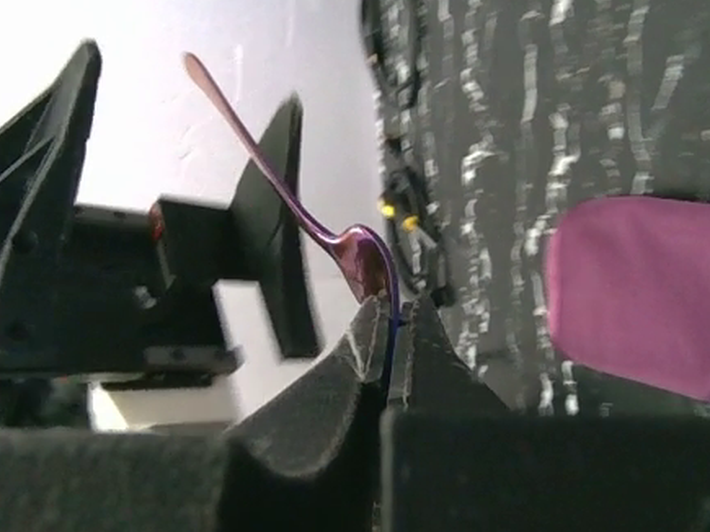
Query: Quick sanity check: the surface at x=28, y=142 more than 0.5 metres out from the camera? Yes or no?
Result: No.
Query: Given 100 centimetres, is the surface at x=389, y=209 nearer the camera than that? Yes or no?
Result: Yes.
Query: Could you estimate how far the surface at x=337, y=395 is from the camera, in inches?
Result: 3.6 inches.
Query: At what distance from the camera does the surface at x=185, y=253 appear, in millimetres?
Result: 343 millimetres.
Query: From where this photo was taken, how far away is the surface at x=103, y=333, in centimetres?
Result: 29.5 centimetres.
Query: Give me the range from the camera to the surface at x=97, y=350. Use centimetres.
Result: 28.9 centimetres.
